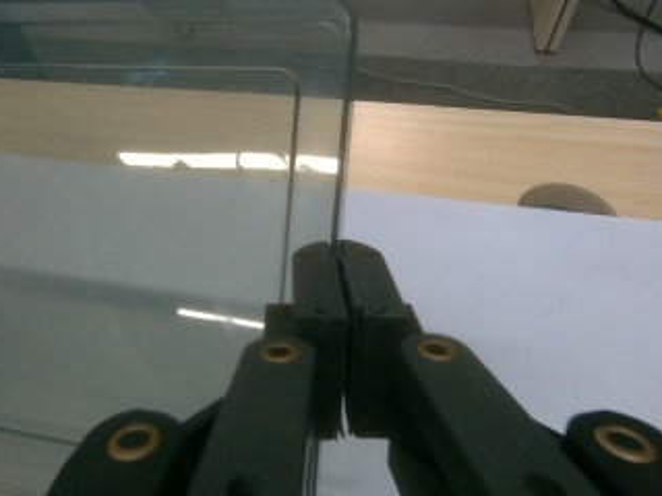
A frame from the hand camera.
Which has the larger depth value, the spot at pixel (501, 29) or the spot at pixel (61, 306)?
=> I think the spot at pixel (501, 29).
Which has the larger depth value, the spot at pixel (652, 100) or the spot at pixel (437, 259)?
=> I think the spot at pixel (652, 100).
Which has the larger depth value, the spot at pixel (365, 81) or the lid located at (81, 226)?
=> I think the spot at pixel (365, 81).
